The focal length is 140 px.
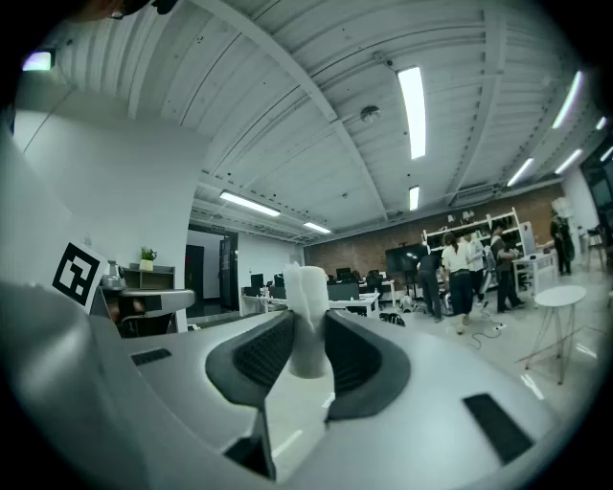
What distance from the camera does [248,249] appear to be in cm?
431.2

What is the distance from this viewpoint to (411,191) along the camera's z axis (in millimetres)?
2337

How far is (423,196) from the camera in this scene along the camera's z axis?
10.273ft

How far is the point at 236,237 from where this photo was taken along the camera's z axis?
4076 millimetres

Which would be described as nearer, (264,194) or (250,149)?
(250,149)

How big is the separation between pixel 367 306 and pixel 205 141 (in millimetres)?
2960

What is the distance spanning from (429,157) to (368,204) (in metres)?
1.839

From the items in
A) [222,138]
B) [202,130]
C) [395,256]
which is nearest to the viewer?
[202,130]

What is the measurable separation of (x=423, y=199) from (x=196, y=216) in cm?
588.4

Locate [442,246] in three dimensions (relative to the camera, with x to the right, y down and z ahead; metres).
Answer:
(3.619, 0.115, 3.038)

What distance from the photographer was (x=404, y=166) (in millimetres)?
2125

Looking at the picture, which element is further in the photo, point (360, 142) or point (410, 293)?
point (410, 293)

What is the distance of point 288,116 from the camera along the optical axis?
1.293m

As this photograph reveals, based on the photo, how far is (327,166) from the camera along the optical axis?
7.079 feet

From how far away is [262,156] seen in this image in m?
1.838

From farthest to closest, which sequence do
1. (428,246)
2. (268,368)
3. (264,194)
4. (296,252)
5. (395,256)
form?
(296,252) → (395,256) → (428,246) → (264,194) → (268,368)

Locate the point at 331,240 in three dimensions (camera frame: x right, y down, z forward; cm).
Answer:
(90.6, -5.5, 533.4)

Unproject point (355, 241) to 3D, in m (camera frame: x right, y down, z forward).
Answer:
(1.668, -0.018, 4.858)

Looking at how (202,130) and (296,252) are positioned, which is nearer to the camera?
(202,130)

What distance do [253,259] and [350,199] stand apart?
10.847 feet

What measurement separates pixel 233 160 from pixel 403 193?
363.4 cm

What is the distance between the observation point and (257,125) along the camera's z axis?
1.355 meters

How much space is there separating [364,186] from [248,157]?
221.6 cm
